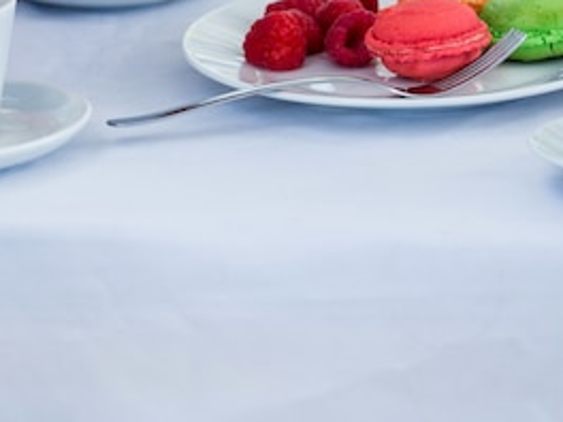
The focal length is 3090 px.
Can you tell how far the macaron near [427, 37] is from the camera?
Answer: About 124.3 centimeters
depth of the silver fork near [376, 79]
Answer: About 125.6 centimeters
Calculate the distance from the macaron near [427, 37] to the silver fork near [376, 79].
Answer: About 3.0 centimeters
